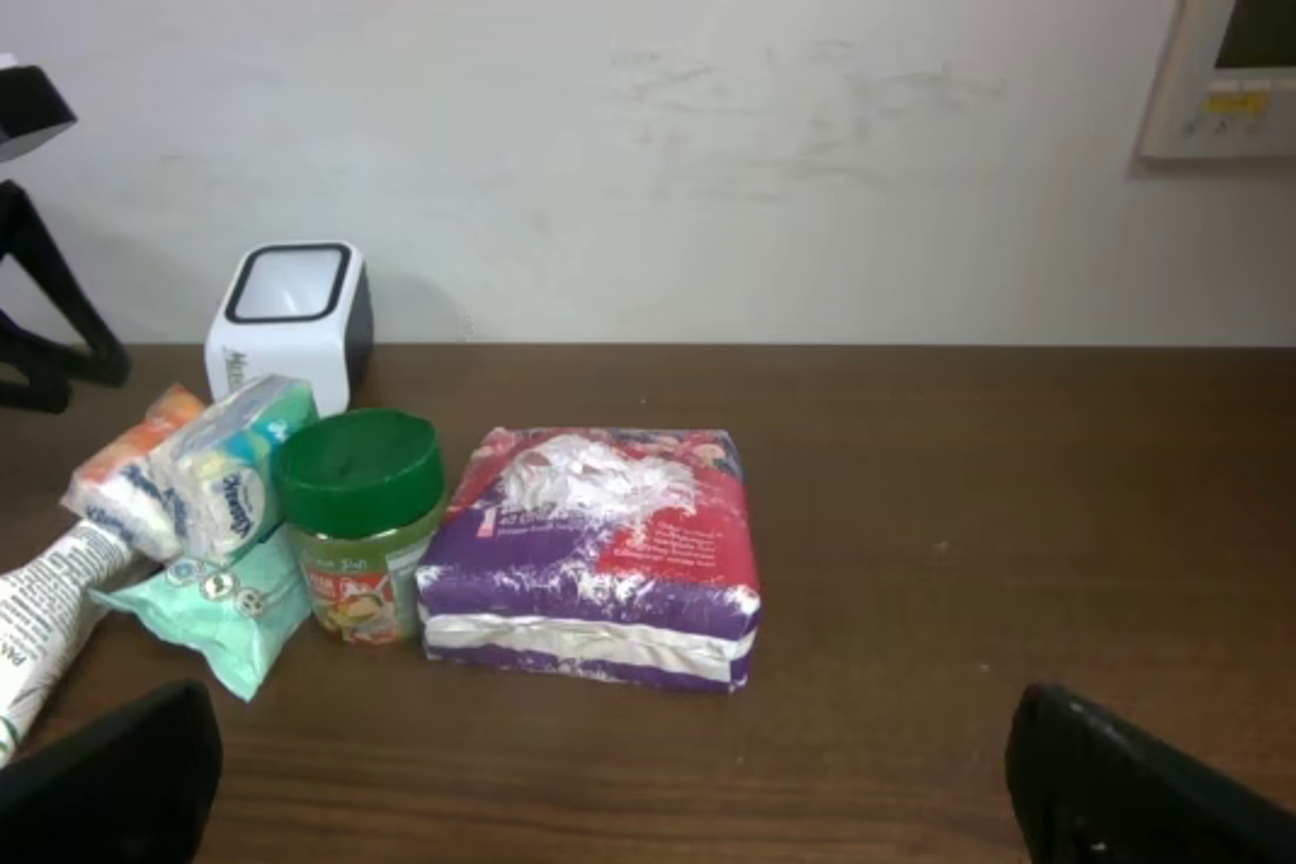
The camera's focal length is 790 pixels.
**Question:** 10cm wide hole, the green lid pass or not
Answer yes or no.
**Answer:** Yes.

